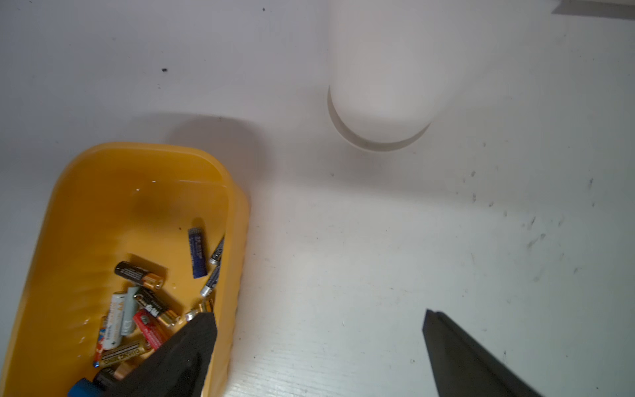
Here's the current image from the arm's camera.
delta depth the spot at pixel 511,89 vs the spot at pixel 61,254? Roughly 5.2 cm.
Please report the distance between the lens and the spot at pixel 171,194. Roughly 24.7 cm.
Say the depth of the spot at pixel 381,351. Roughly 21.4 cm.
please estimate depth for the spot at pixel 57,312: Roughly 19.9 cm.
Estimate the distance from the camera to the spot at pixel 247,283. Roughly 23.0 cm.
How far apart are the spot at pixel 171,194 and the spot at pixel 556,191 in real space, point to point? Roughly 41.2 cm.
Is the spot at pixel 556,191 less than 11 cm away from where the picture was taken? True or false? False.
